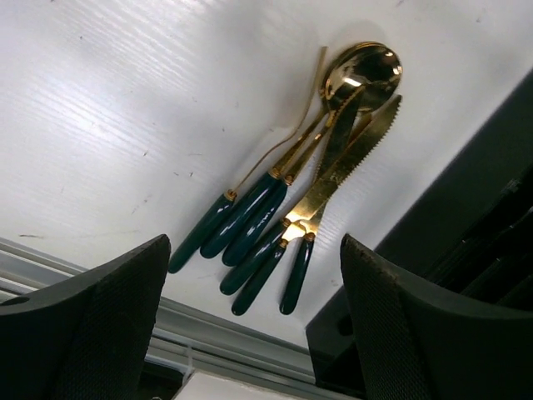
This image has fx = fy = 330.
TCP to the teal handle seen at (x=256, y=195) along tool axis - 7 cm
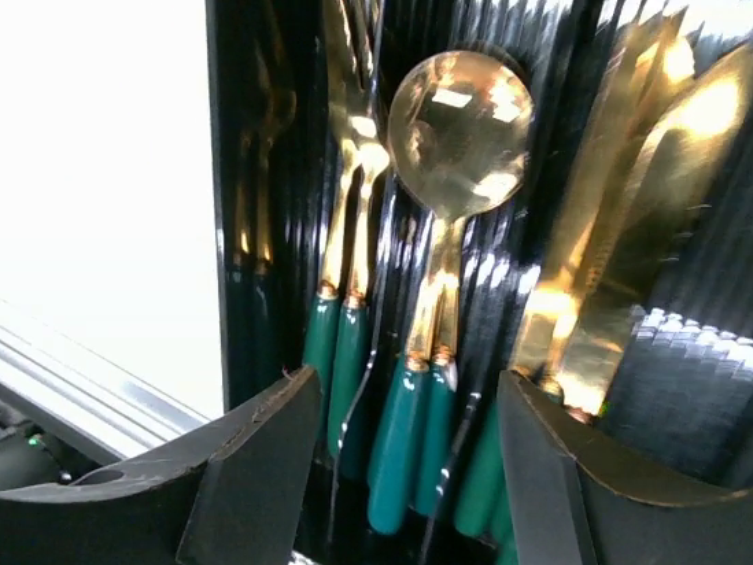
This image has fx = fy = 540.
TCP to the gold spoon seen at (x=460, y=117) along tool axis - 5 cm
